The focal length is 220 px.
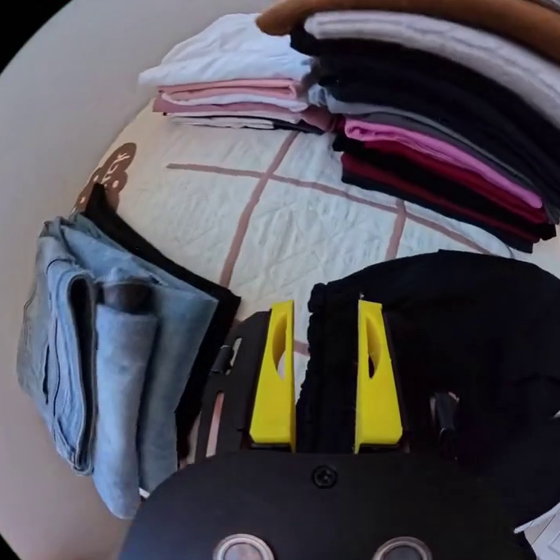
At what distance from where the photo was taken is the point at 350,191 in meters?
0.252

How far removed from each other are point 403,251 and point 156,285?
9.69 inches

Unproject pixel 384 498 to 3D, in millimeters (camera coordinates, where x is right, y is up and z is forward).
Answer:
(23, -51, 31)

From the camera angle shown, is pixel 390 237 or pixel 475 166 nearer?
pixel 475 166

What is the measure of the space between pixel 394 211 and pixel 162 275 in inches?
10.38

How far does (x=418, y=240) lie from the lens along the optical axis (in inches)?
8.79

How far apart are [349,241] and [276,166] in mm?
143

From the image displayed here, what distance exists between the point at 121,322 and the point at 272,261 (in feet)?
0.529

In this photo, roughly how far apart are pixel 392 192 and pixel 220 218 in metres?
0.212

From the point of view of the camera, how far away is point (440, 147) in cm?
15.3

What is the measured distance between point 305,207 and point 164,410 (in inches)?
9.74

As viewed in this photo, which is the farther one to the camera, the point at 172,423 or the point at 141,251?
the point at 141,251

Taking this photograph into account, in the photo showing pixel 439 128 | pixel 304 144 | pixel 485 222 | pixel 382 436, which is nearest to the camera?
pixel 382 436

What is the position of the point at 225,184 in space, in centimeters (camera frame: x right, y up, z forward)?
(-7.5, 12.7, 28.0)

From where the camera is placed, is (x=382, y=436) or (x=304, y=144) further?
(x=304, y=144)

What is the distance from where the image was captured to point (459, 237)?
0.214 m

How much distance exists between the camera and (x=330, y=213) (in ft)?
0.815

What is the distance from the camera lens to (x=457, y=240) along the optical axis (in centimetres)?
21.4

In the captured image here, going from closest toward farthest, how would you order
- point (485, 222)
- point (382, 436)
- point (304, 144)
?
1. point (382, 436)
2. point (485, 222)
3. point (304, 144)

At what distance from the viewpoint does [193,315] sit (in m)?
0.159

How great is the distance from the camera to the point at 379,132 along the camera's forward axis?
176 mm

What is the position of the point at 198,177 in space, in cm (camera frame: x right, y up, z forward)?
(-11.8, 14.6, 29.1)

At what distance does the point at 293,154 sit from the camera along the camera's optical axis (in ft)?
0.920
